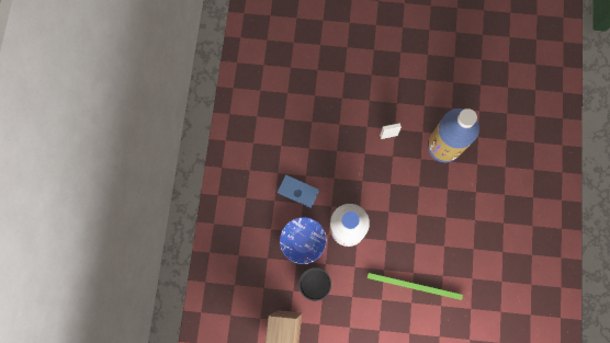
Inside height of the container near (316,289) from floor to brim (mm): 34 mm
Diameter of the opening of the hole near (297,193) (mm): 16 mm
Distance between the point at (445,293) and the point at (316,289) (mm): 246 mm
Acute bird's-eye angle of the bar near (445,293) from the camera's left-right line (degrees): 13°
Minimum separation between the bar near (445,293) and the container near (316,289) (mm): 70 mm
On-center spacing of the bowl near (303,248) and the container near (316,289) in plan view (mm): 85 mm
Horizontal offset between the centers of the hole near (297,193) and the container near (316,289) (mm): 180 mm
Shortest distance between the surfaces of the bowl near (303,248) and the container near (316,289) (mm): 11 mm
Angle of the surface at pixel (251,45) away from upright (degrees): 90°
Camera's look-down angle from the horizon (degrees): 78°
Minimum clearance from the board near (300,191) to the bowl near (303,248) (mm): 27 mm
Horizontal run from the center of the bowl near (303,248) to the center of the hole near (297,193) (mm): 96 mm
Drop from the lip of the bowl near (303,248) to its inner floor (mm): 30 mm
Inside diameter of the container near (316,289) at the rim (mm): 56 mm
